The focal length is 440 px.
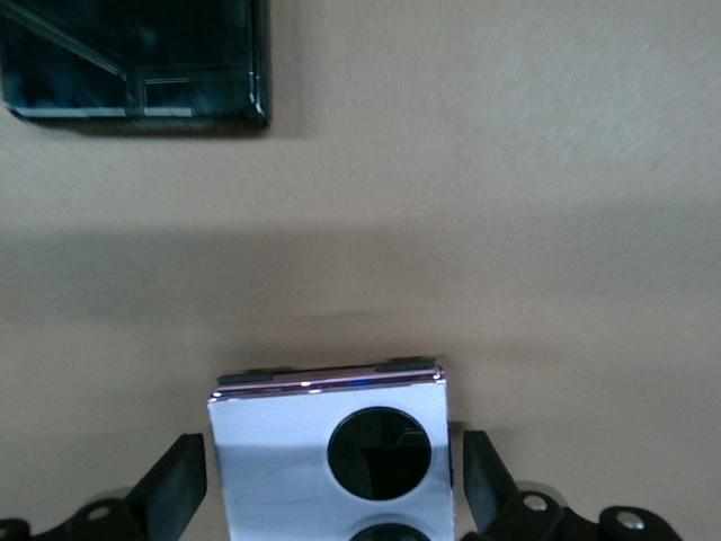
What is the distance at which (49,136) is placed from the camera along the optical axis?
129mm

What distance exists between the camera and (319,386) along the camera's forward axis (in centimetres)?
13.4

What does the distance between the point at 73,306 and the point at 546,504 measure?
5.83 inches

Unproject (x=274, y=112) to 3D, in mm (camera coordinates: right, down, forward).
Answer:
(-26, -48, 128)

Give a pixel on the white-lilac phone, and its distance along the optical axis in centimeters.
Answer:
[282,450], 13.5 centimeters

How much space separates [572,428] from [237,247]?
0.127 meters

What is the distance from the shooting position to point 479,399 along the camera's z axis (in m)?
0.146

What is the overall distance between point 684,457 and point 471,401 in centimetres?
7.8

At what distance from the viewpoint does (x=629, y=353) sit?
0.143m

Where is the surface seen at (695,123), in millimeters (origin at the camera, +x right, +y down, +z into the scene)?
(99, -45, 129)

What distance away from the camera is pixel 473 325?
14.1 centimetres

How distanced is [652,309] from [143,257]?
163 millimetres

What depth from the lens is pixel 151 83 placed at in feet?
0.381

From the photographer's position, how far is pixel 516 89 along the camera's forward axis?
5.00 inches

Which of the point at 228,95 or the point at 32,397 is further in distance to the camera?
the point at 32,397

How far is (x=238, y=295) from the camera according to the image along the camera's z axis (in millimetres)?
139

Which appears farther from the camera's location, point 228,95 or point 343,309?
point 343,309

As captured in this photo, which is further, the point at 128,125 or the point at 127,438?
the point at 127,438
